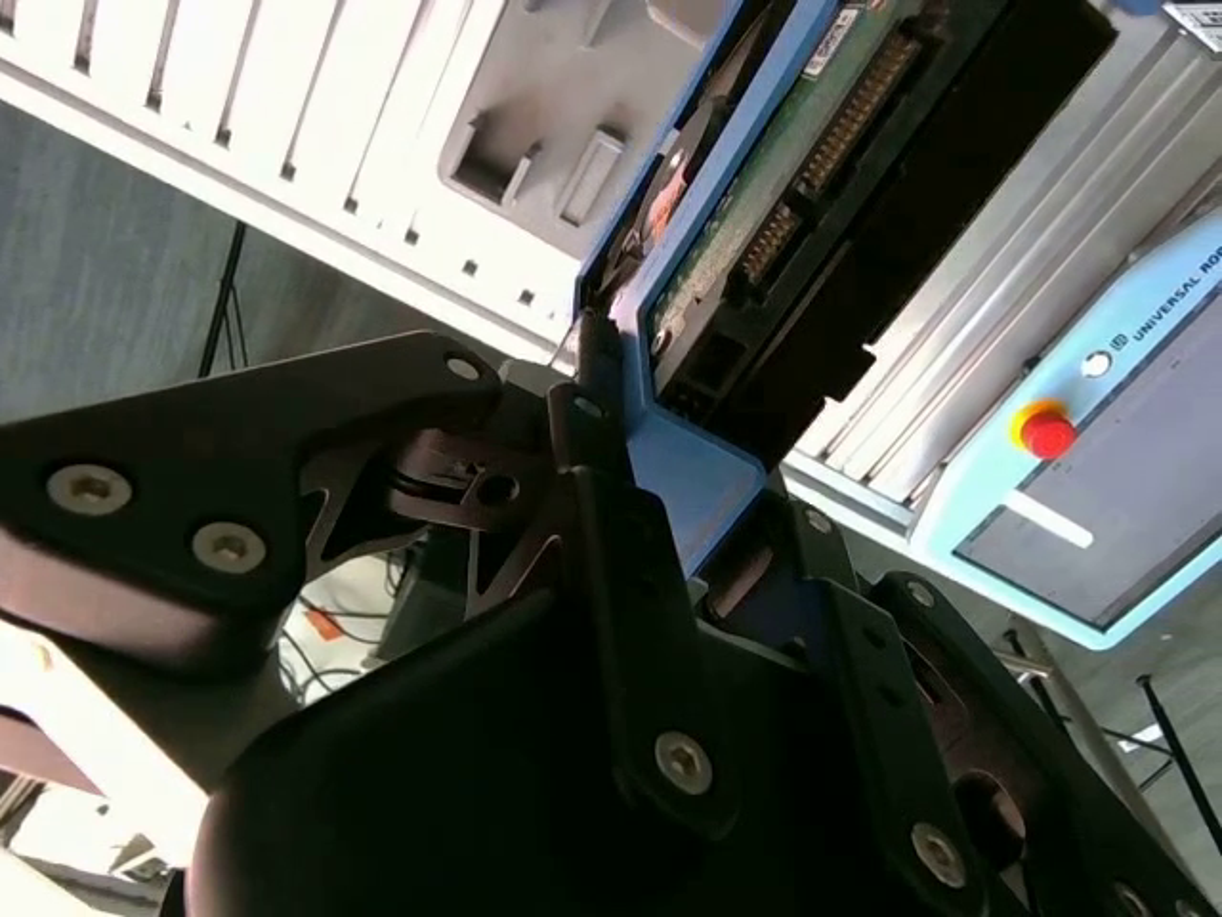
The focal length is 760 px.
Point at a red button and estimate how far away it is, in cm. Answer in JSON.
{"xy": [1045, 434], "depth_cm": 46.3}
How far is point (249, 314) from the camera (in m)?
1.357
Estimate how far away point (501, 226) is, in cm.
46.3
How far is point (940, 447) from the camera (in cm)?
53.7
